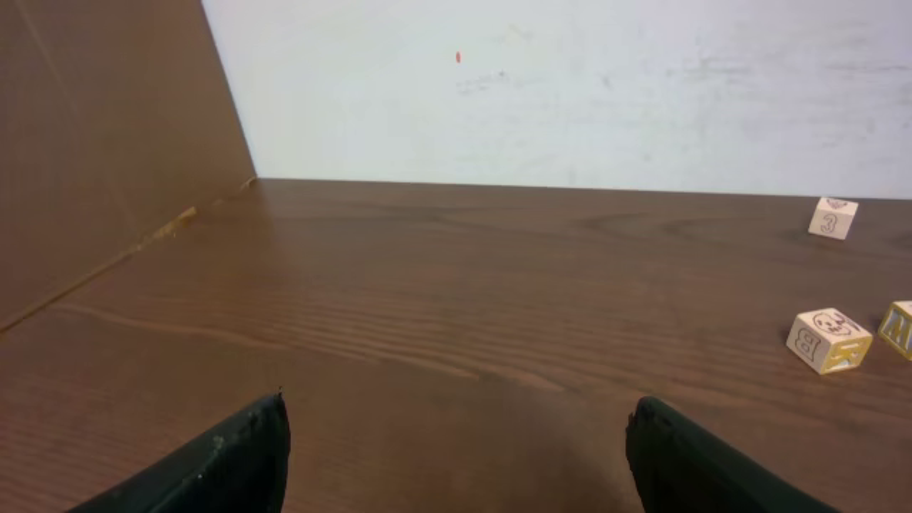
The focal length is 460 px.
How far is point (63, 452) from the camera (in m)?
0.307
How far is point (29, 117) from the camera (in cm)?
46.2
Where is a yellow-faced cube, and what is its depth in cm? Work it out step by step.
Pixel: (828, 341)
Edges: (810, 365), (845, 316)
Size in pixels = sqrt((845 - 810)^2 + (365 - 316)^2) = 60 px
Actual size ≈ 4.0 cm
Distance from the camera = focal length * actual size / size in pixels = 460 * 4.0 / 60 = 30.7 cm
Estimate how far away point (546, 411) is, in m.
0.303
